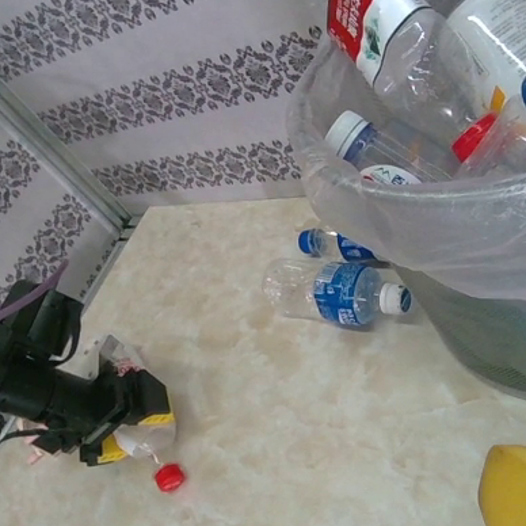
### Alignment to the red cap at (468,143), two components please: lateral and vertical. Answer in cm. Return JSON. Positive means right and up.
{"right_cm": 14.6, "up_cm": 0.4}

